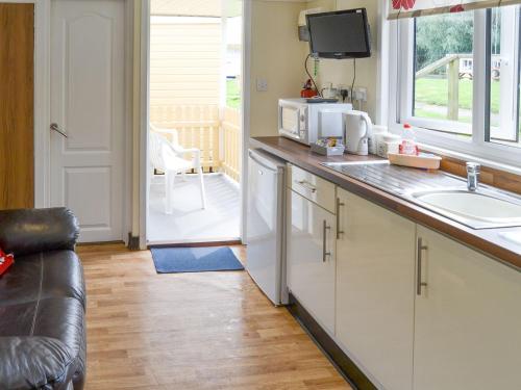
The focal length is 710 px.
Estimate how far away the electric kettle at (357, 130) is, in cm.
383.0
